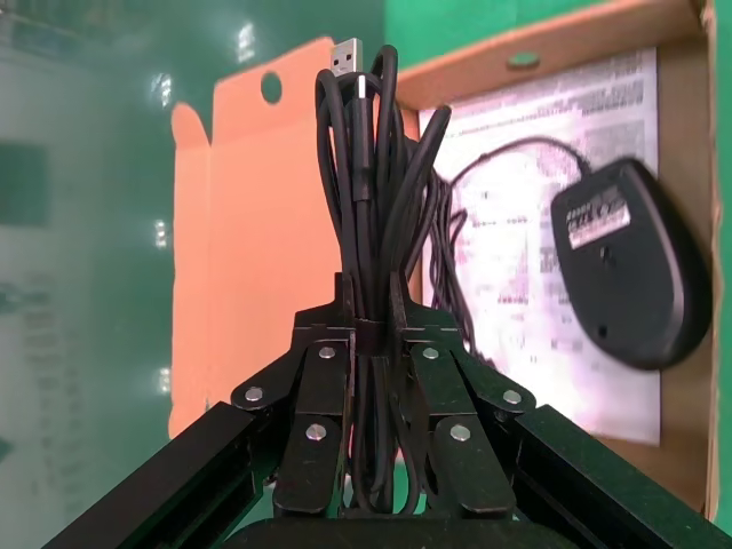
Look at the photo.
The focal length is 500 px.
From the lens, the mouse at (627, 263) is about 25 centimeters away.
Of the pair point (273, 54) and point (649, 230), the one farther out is point (273, 54).
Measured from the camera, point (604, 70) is 27 centimeters away.
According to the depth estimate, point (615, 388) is 27 centimeters from the camera.
